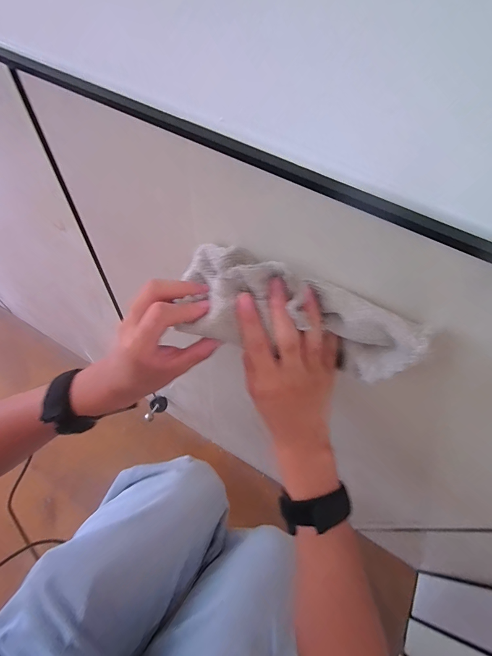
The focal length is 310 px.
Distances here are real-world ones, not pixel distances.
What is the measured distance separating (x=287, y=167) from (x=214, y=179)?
0.300 metres

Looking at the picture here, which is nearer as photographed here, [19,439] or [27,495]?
[19,439]

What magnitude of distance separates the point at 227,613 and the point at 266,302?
391 millimetres

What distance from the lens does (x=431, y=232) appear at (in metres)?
0.167

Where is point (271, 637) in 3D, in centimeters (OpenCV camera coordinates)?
(2.9, 35.5, 35.8)

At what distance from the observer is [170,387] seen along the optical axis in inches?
30.27

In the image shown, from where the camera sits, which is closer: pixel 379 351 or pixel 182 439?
pixel 379 351

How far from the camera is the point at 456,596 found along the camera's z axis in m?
0.618

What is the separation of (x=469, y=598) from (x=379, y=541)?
180mm

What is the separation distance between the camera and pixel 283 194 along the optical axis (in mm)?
482

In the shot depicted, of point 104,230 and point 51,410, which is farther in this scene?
point 104,230

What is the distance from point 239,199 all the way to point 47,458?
778 millimetres

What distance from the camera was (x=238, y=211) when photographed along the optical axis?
0.498 metres

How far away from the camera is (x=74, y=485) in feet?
2.579

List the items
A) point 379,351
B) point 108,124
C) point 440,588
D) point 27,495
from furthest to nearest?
point 27,495 → point 440,588 → point 108,124 → point 379,351

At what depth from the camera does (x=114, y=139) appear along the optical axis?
34.8 cm

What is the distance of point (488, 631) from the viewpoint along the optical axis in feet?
1.751

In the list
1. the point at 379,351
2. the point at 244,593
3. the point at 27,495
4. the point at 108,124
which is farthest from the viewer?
the point at 27,495

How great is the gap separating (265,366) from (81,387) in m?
0.180

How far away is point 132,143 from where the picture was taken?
0.364 m

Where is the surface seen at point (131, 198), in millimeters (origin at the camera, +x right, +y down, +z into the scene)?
(-155, -174, 419)

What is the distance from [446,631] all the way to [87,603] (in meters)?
0.686

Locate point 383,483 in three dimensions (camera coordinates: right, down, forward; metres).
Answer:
(0.240, 0.272, 0.545)
